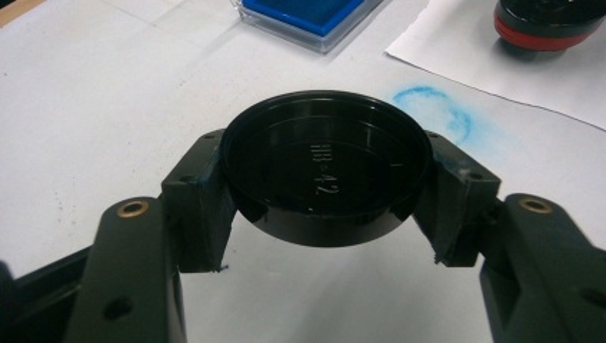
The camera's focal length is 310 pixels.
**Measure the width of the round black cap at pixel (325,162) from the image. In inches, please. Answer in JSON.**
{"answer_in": 2.3}

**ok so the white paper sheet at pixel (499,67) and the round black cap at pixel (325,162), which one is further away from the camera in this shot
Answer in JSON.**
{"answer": "white paper sheet"}

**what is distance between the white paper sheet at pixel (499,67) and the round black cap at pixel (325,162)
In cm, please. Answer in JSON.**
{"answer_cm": 15.3}

